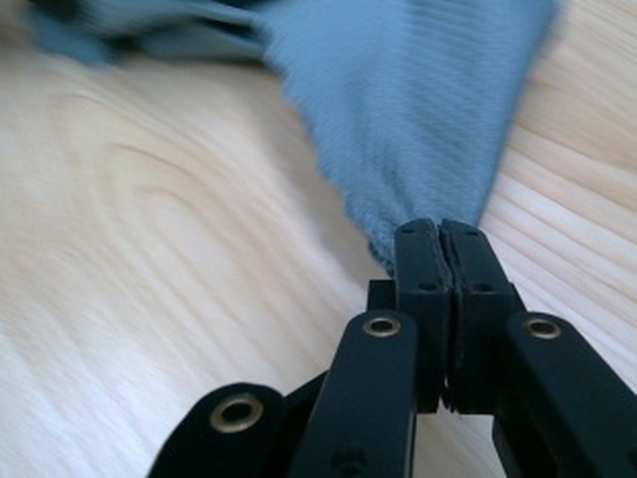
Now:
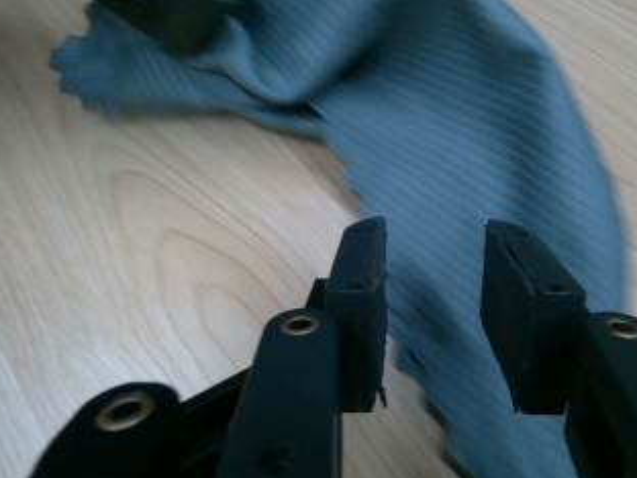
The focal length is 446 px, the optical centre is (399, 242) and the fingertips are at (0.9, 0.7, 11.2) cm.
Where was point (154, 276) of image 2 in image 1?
[99, 183]
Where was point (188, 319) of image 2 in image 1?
[135, 218]
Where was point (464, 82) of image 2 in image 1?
out of view
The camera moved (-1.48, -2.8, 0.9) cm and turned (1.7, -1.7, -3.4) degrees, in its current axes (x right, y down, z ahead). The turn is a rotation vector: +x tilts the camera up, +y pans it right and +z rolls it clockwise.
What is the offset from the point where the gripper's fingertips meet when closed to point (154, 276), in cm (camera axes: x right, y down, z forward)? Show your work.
Match in image 1: (99, 183)
Lens distortion: small
With the camera's turn undone = (99, 183) rotated by (-1.7, 1.7, 3.4) degrees = (122, 181)
Parallax in y = 181 - 276 = -95 px
Pixels from centre = 181 - 242 = -61 px
Depth = (focal length * move down - pixels from centre * move ahead) / parallax = (446 * (-2.8) - (-61) * 0.9) / (-95) = (-1248.8 - (-54.9)) / (-95) = -1193.9 / (-95) = 12.6 cm
Right of the camera = (x - centre x) * depth / focal length = (154 - 399) * 12.6 / 446 = -6.9 cm
Down from the camera = (y - centre y) * depth / focal length = (276 - 242) * 12.6 / 446 = 1.0 cm
From the fingertips = (right, down, depth) - fingertips = (-6.9, 1.0, 12.6) - (0.9, 0.7, 11.2) = (-7.8, 0.3, 1.4) cm
Between the fingers? no
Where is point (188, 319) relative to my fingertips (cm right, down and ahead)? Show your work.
Match in image 1: (135, 218)
Lens distortion: small
With the camera's turn undone = (135, 218) rotated by (-1.7, 1.7, 3.4) degrees = (154, 217)
Parallax in y = 217 - 319 = -102 px
Pixels from centre = 217 - 242 = -25 px
Depth = (focal length * move down - pixels from centre * move ahead) / parallax = (446 * (-2.8) - (-25) * 0.9) / (-102) = (-1248.8 - (-22.5)) / (-102) = -1226.3 / (-102) = 12.0 cm
Right of the camera = (x - centre x) * depth / focal length = (188 - 399) * 12.0 / 446 = -5.7 cm
Down from the camera = (y - centre y) * depth / focal length = (319 - 242) * 12.0 / 446 = 2.1 cm
From the fingertips = (right, down, depth) - fingertips = (-5.7, 2.1, 12.0) - (0.9, 0.7, 11.2) = (-6.6, 1.4, 0.8) cm
Between the fingers? no
